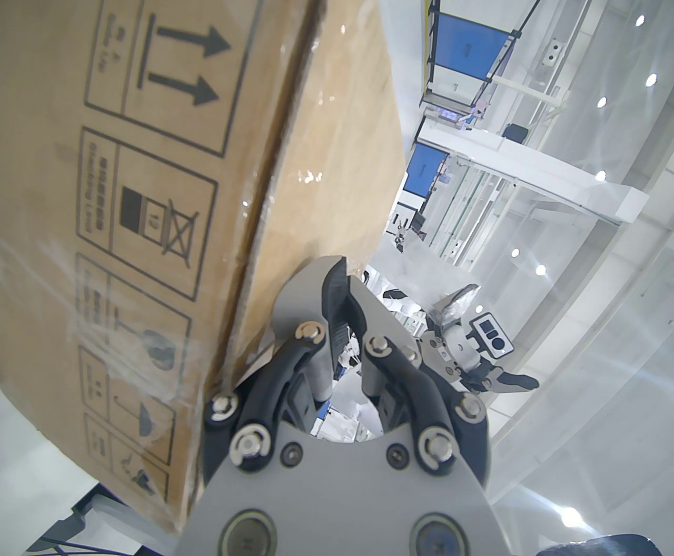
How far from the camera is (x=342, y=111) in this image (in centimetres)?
7.8

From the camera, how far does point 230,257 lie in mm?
63

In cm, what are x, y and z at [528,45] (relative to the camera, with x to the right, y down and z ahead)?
(327.7, -414.8, 401.5)

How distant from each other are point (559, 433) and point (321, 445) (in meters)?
6.12

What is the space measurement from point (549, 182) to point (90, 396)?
577.1 centimetres

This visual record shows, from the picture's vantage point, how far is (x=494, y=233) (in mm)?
6089

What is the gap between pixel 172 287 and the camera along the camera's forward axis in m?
0.07

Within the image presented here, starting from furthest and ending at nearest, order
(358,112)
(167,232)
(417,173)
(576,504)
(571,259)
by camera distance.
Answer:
(417,173)
(571,259)
(576,504)
(358,112)
(167,232)

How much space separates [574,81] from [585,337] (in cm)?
482.6

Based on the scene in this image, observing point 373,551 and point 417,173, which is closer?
point 373,551

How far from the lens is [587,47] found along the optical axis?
12.645 feet

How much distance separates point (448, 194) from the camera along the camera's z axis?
20.372ft

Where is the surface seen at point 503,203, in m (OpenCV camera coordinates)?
(3.744, -1.742, 5.806)

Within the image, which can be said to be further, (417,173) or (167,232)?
(417,173)

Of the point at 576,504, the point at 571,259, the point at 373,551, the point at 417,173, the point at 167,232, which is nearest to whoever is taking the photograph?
the point at 373,551

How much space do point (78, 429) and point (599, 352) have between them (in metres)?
5.91

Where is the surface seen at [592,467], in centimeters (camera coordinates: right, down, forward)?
(381.6, 291.9, 338.8)

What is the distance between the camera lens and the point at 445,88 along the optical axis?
14.319 ft

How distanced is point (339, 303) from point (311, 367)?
0.108 ft

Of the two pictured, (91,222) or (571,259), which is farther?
(571,259)

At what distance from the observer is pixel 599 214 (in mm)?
3780

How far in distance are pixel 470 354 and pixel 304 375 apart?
287 millimetres

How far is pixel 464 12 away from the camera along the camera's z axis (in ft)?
8.14
